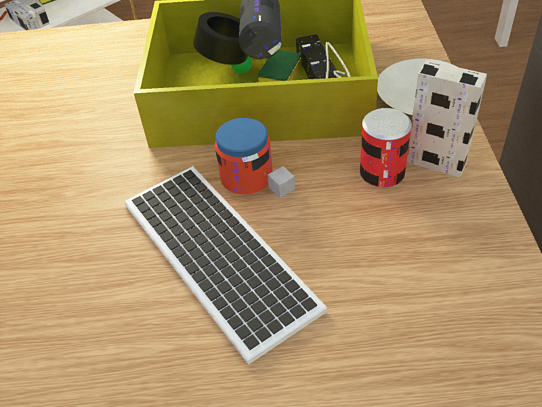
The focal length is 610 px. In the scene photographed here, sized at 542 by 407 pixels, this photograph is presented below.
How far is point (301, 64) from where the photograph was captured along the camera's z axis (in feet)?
4.039

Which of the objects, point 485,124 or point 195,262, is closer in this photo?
point 195,262

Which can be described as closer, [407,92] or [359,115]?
[359,115]

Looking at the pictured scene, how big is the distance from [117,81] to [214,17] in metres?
0.239

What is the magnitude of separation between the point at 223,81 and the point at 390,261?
532mm

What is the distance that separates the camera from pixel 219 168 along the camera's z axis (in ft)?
3.233

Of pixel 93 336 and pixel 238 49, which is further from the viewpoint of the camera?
pixel 238 49

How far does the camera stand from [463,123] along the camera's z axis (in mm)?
922

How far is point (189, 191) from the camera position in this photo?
0.991 meters

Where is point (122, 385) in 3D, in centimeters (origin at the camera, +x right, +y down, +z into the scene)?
(-18.9, 23.2, 78.4)

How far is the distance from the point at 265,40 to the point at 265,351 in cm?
55.0

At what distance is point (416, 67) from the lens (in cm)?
118.6

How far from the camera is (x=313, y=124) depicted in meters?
1.061

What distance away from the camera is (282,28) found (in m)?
1.252

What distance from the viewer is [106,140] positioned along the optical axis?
111.9cm

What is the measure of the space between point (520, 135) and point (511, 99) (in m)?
0.680

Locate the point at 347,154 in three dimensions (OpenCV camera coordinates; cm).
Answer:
(13.2, -8.3, 105.1)
